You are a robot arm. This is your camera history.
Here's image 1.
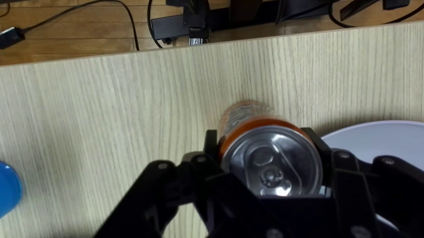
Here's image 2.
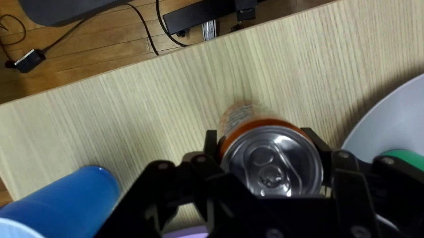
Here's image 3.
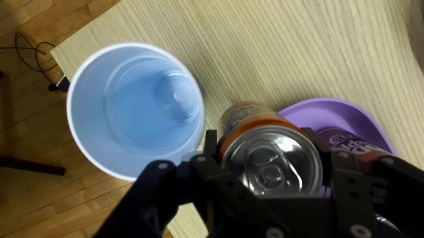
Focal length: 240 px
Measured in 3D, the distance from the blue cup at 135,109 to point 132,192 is 14.3 cm.
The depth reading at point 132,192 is 9.6 cm.
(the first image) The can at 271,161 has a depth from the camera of 13.8 cm.
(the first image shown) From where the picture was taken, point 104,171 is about 24.1 cm away.
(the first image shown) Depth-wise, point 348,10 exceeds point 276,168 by 23.3 cm.
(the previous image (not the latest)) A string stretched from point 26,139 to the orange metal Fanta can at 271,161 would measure 26.9 cm.
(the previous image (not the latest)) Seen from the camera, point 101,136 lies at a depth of 26.0 cm.
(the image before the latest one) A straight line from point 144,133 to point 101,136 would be 4.8 cm long.
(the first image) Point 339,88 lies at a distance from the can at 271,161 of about 12.4 cm.
